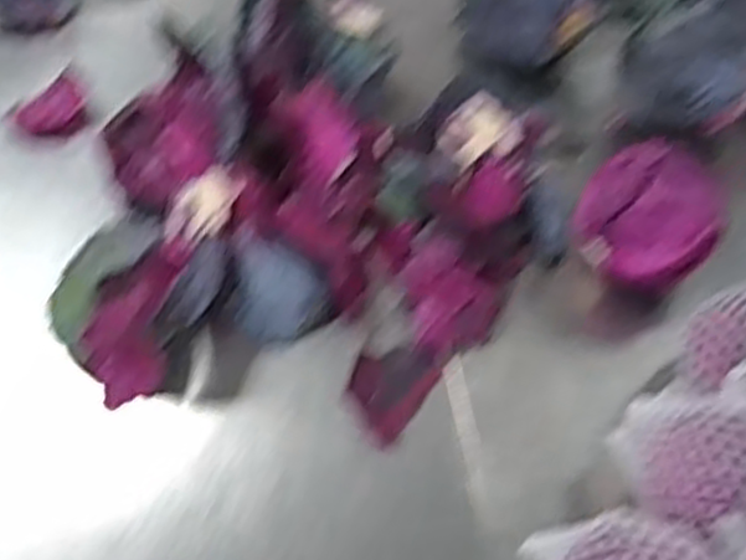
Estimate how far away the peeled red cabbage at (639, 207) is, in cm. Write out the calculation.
Edges: (649, 138), (648, 295)
Real size ≈ 13.6 cm
Size in the image = √((649 − 648)² + (295 − 138)²) = 157 px
Focal length ≈ 910 px
Depth = focal length × real size ÷ size in the image = 910 × 13.6 ÷ 157 = 78.8 cm
